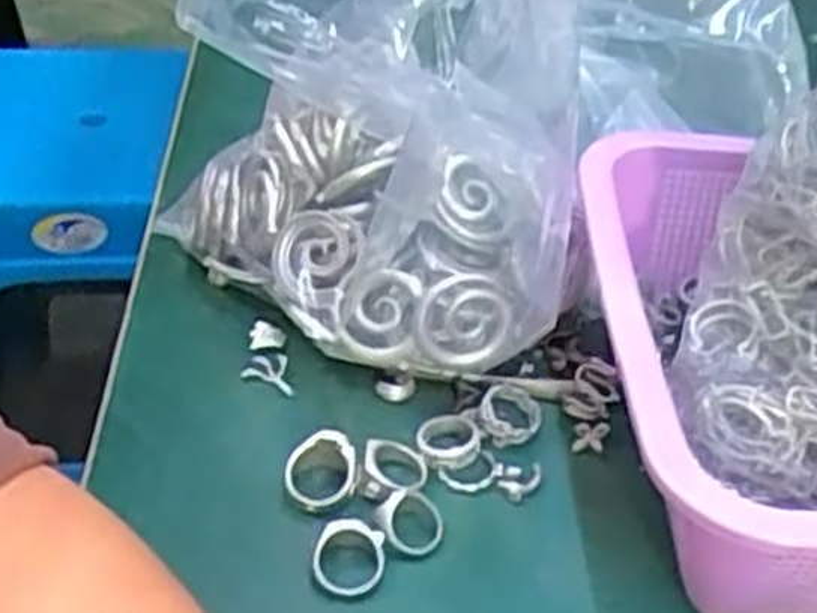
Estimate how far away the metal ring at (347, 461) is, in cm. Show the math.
Edge pixels: (321, 429), (321, 511)
Real span ≈ 2.8 cm
Span in the image = 511 - 429 = 82 px
Focal length ≈ 1140 px
Depth = focal length × real span / span in the image = 1140 × 2.8 / 82 = 38.9 cm
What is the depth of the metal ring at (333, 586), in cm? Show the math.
Edge pixels: (348, 518), (348, 598)
Real span ≈ 2.6 cm
Span in the image = 598 - 518 = 80 px
Depth = focal length × real span / span in the image = 1140 × 2.6 / 80 = 37.0 cm
